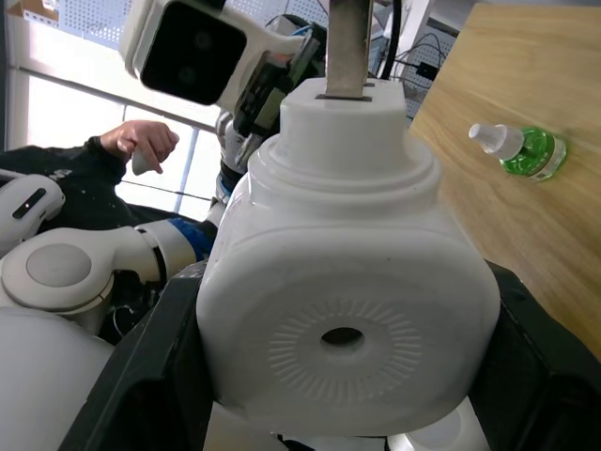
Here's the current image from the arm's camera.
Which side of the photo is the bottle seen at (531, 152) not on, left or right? left
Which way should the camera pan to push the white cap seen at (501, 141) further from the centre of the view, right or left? left
